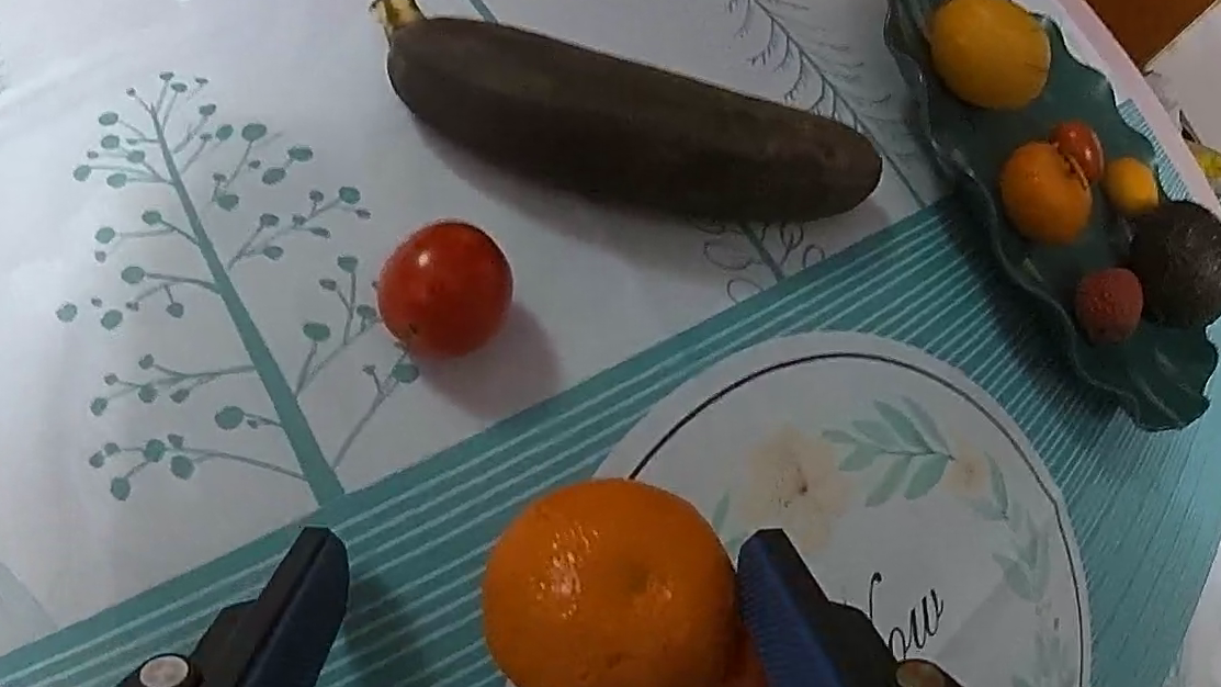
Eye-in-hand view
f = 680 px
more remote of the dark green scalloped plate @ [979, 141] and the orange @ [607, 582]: the dark green scalloped plate
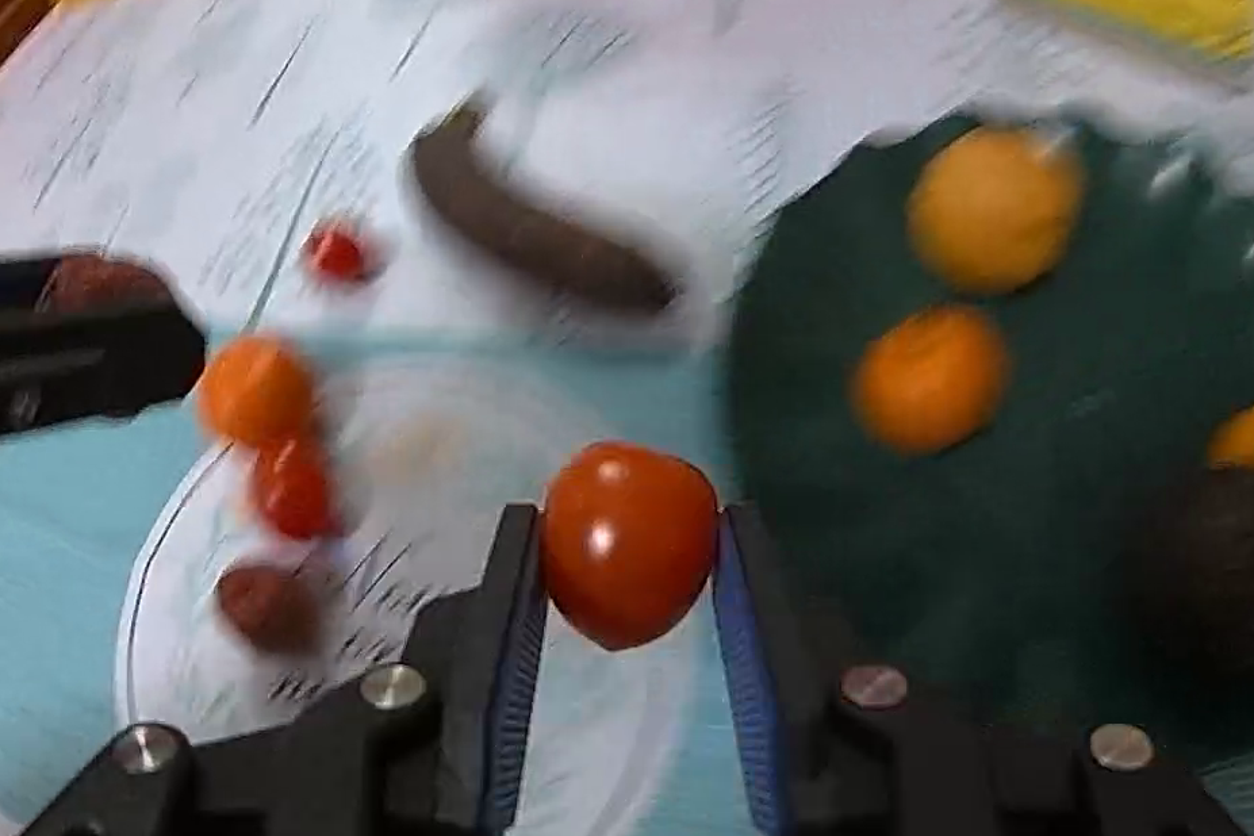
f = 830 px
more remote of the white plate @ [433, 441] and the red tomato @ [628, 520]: the white plate
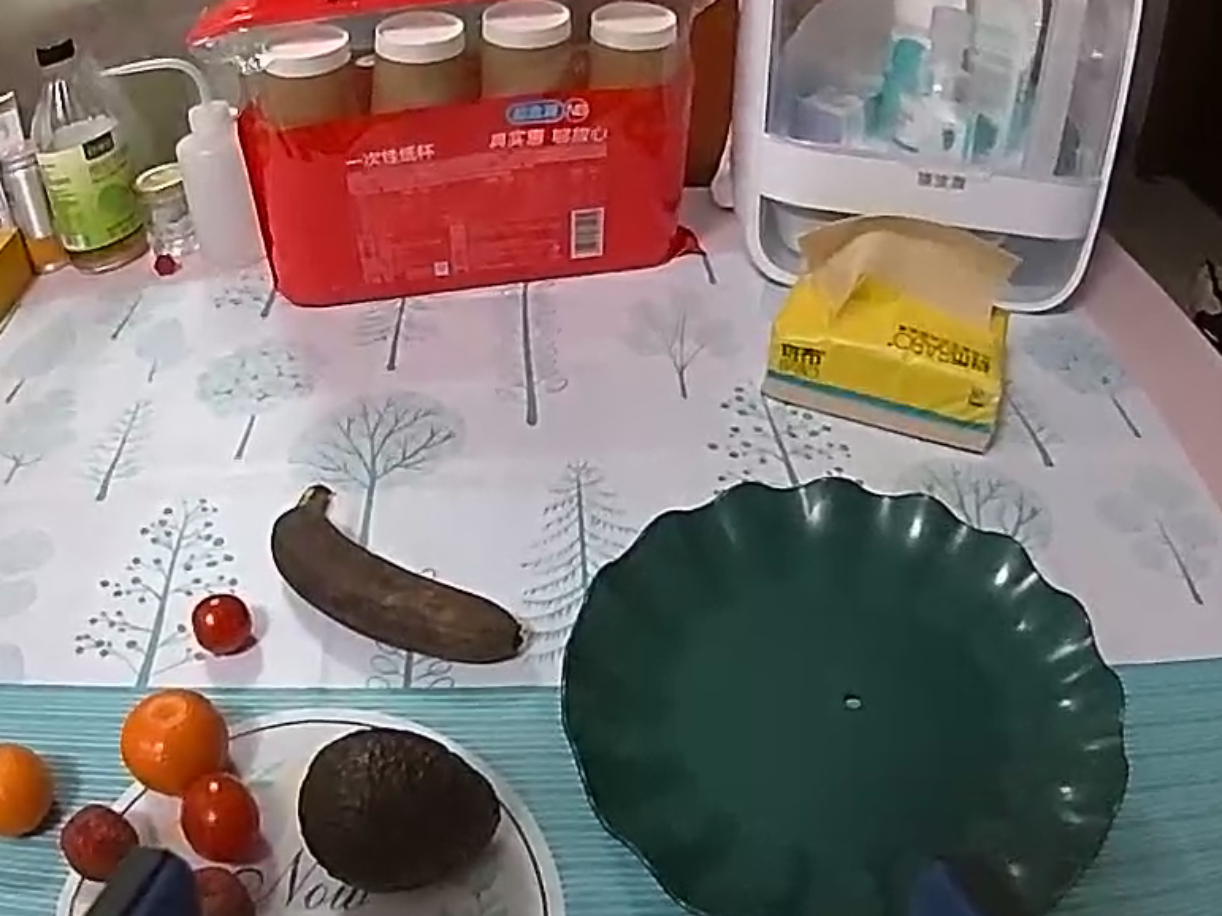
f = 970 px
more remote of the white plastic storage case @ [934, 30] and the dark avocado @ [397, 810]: the white plastic storage case
